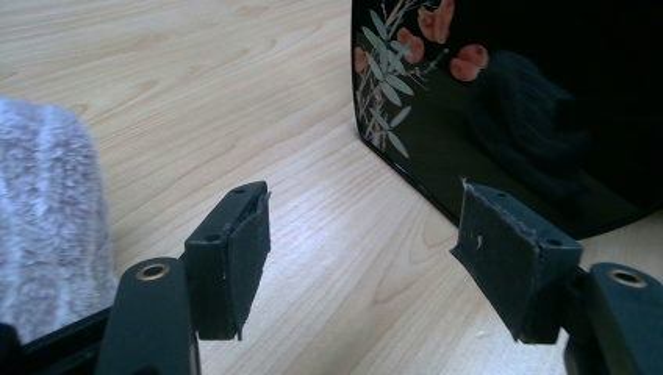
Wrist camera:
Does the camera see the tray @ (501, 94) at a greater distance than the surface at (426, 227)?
no
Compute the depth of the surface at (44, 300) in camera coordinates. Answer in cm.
10.5cm
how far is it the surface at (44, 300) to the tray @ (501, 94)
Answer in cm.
18.7cm
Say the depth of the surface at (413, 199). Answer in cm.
20.6cm
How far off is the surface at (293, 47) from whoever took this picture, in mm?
314mm
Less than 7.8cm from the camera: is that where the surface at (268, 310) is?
no
